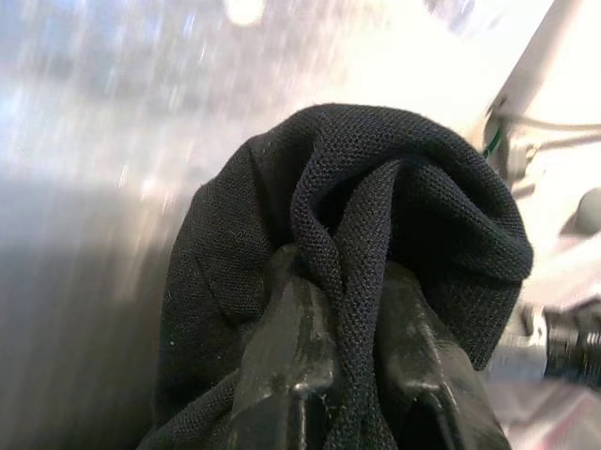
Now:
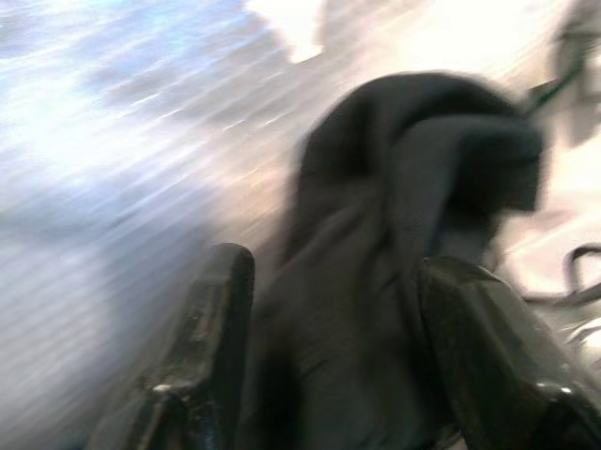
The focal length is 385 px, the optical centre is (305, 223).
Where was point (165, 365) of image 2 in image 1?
on the gripper
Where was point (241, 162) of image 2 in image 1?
[138, 179]
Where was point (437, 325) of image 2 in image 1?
on the gripper
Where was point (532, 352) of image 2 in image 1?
on the gripper
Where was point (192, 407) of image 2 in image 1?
on the gripper
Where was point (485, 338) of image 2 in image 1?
on the gripper
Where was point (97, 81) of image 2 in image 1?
out of view
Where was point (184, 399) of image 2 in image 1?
on the gripper
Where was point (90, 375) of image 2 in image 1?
out of view
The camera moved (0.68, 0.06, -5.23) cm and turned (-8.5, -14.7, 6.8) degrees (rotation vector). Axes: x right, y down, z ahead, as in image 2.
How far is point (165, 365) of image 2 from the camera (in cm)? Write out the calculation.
In image 1: it moves with the camera, so can't triangulate
Depth by eye ≈ 5.8 cm
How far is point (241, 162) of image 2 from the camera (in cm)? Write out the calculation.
In image 1: (138, 179)
Lens distortion: small
With the camera's turn undone = (138, 179) rotated by (8.5, 14.7, -6.8) degrees = (236, 139)
Parallax in y = 139 − 162 = -23 px
Pixels from centre = 139 − 223 = -84 px
Depth = (focal length × move down − pixels from centre × move ahead) ÷ parallax = (385 × 0.06 − (-84) × (-5.23)) ÷ (-23) = (23.1 − 439.32) ÷ (-23) = -416.22 ÷ (-23) = 18.1 cm
